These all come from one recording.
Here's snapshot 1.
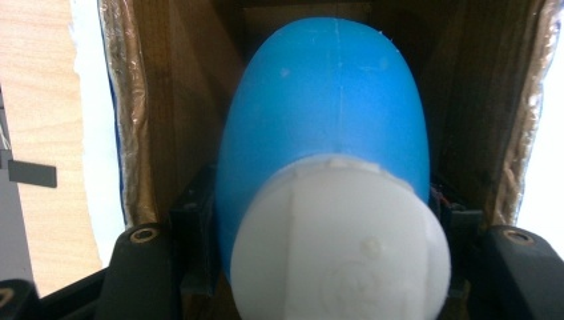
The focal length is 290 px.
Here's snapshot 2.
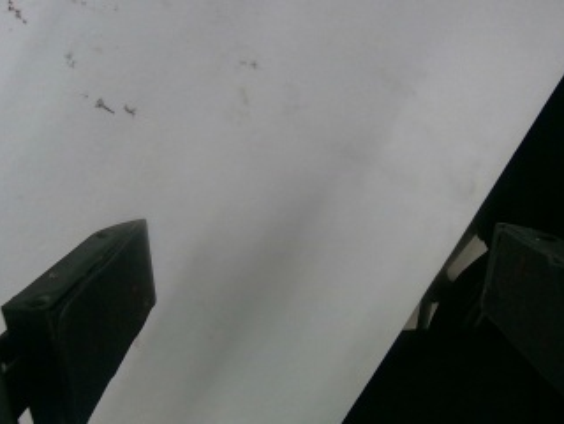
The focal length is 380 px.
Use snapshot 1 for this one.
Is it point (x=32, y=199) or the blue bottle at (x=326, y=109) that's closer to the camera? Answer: The blue bottle at (x=326, y=109)
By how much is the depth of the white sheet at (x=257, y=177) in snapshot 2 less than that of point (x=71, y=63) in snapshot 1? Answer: 0.060 m
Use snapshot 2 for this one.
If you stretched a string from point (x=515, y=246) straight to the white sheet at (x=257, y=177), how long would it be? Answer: 0.115 m
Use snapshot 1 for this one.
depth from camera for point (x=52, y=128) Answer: 0.257 m
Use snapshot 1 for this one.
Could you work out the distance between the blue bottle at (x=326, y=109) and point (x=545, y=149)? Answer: 0.281 m
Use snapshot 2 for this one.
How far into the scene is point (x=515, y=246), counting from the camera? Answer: 0.087 m
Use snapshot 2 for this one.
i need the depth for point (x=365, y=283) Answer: 0.196 m
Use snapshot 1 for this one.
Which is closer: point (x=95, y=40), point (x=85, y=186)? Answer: Point (x=95, y=40)
